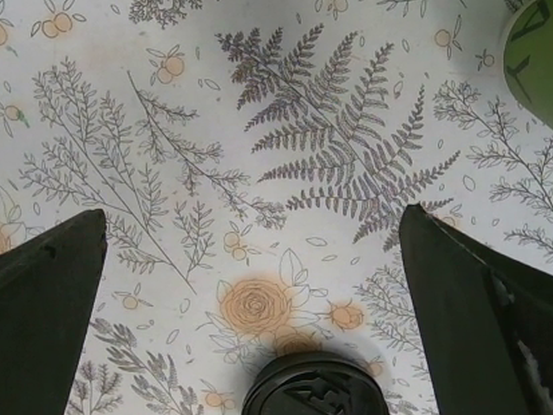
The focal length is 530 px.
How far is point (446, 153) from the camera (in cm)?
29.0
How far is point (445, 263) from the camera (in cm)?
11.5
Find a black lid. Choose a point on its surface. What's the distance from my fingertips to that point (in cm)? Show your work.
Where the fingertips would meet: pixel (252, 220), depth ≈ 14.9 cm
Black lid: pixel (315, 411), depth ≈ 33.1 cm
Forward = object depth - fingertip depth = 33.1 - 14.9 = 18.2 cm
Right of the fingertips ≈ 3.8 cm
Down from the fingertips ≈ 14.4 cm
Straight-line distance = √(forward² + right² + down²) = √(18.2² + 3.8² + 14.4²) = 23.5 cm
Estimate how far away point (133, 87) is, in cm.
28.1
